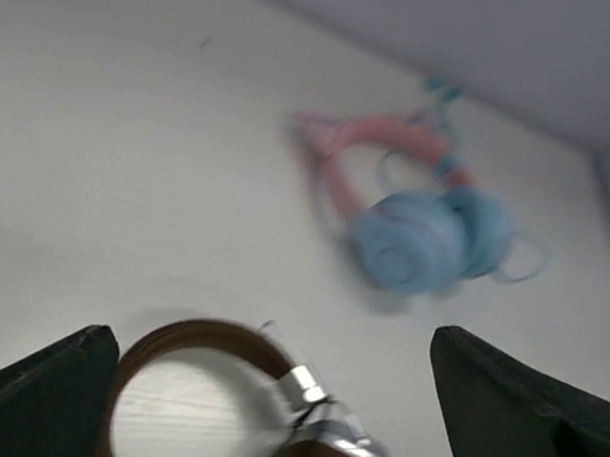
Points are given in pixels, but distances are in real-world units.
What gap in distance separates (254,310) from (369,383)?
0.111 meters

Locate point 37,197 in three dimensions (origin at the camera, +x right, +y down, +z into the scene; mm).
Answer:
(-173, -20, 366)

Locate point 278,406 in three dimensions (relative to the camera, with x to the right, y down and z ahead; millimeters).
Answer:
(-18, 125, 390)

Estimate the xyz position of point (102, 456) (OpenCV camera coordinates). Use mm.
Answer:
(-110, 124, 297)

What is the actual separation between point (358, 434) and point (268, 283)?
0.140 m

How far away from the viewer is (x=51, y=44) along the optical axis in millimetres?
427

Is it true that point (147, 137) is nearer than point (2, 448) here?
No

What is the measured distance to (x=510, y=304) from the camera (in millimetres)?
587

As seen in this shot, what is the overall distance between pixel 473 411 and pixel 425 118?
0.576 metres

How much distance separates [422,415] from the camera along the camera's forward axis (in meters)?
0.457

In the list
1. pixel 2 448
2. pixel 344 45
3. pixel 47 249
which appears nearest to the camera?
pixel 2 448

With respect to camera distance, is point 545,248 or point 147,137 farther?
point 545,248

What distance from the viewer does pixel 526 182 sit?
2.355ft

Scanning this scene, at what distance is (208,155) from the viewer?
461 millimetres

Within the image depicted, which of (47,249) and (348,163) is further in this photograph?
(348,163)

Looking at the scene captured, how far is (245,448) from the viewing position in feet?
1.189

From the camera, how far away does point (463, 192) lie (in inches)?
20.97

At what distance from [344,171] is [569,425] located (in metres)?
0.421

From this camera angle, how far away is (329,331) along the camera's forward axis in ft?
1.462

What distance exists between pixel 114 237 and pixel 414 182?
32.2cm

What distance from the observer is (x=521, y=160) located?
0.738 meters

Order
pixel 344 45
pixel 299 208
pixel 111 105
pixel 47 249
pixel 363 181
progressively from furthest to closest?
pixel 344 45 > pixel 363 181 > pixel 299 208 > pixel 111 105 > pixel 47 249

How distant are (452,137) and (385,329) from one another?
0.951ft
